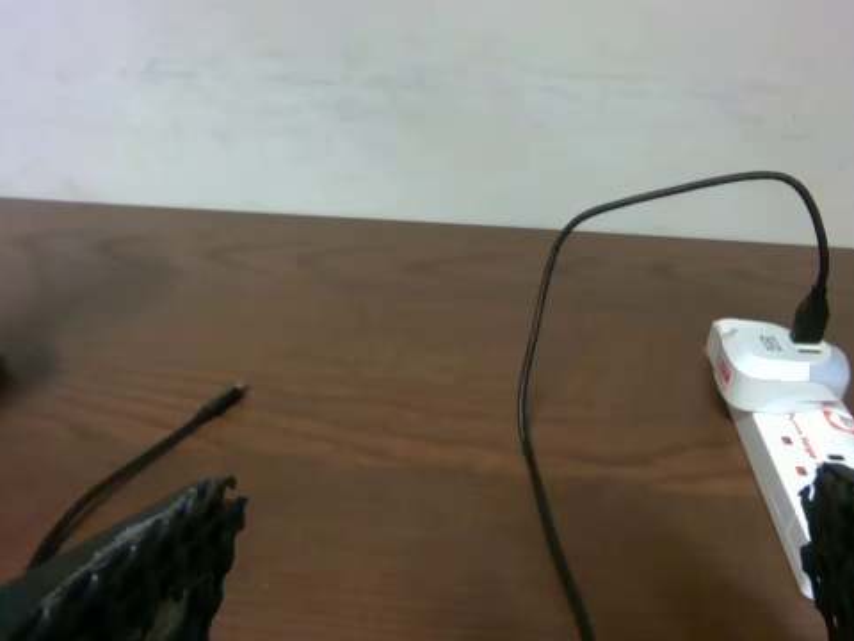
Input: Which direction, left or right, aligns the end effector with the socket at (796, 419)?
Output: right
Input: What's the remaining forward stroke to the socket at (796, 419) in centimetres? Leave out the unit.
Output: 20.4
